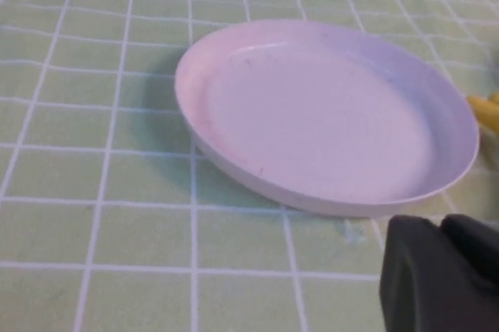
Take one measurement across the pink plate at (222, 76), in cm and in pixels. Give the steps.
Physical size ≈ 17.8 cm
Edges: (174, 78), (474, 159)
Apparent size = √((474 - 174)² + (159 - 78)²) = 311 px
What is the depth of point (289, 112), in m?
0.359
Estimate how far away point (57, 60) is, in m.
0.377
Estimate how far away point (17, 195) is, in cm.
28.1
